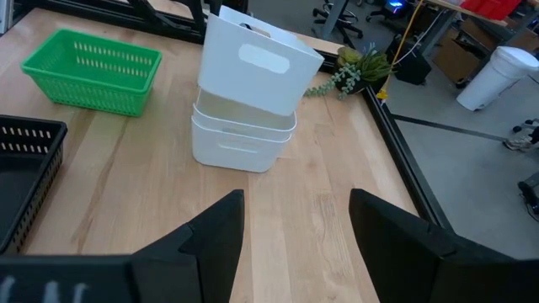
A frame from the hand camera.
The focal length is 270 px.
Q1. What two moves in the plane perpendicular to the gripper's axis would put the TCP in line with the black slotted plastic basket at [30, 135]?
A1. left: 28.7 cm / down: 3.5 cm

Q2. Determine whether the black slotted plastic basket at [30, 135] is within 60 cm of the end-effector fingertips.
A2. yes

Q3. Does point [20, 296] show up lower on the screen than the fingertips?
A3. yes

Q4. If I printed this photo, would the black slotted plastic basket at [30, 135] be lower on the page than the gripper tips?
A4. no

